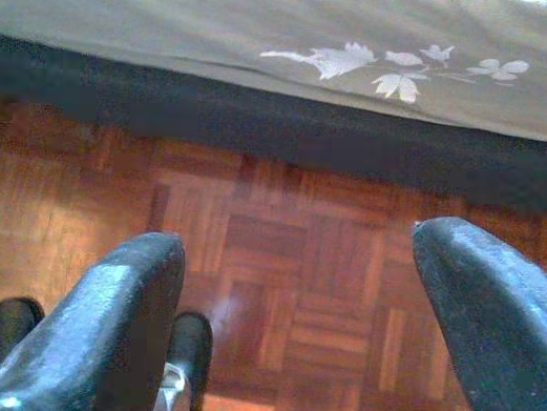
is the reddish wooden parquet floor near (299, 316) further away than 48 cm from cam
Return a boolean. True
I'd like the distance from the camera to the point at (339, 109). 46.3 cm.
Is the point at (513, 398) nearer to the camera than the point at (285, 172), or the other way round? The point at (513, 398).
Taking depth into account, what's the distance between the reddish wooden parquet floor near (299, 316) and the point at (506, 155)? 38.2 cm.
